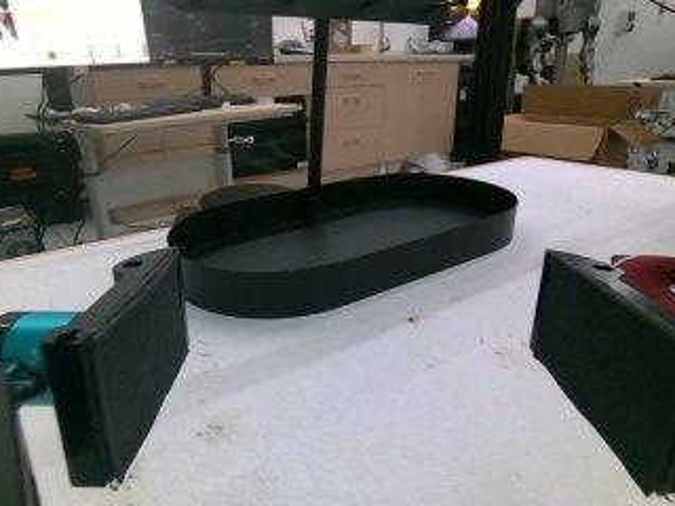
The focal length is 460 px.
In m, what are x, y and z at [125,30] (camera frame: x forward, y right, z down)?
(1.610, -0.768, -0.805)

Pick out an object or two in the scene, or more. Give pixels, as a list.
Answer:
- tray [342, 247]

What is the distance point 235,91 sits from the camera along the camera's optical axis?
2302 mm

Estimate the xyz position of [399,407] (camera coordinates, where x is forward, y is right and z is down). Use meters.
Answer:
(0.200, 0.027, 0.067)

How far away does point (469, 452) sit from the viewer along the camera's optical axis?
0.18 m

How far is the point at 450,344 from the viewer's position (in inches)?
9.69

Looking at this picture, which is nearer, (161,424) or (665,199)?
(161,424)

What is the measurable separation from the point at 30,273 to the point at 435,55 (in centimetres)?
304.0

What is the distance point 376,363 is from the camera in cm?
23.0

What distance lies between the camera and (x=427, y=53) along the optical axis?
2960 millimetres

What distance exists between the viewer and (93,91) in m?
2.26

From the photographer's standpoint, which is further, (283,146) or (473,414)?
(283,146)

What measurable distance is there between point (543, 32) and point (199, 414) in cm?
302.3

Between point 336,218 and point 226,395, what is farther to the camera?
point 336,218

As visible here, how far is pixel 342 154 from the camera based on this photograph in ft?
9.17

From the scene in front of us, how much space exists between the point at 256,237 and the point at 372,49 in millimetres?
2874

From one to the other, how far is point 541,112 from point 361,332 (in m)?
2.01

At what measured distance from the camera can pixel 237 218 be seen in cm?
38.6
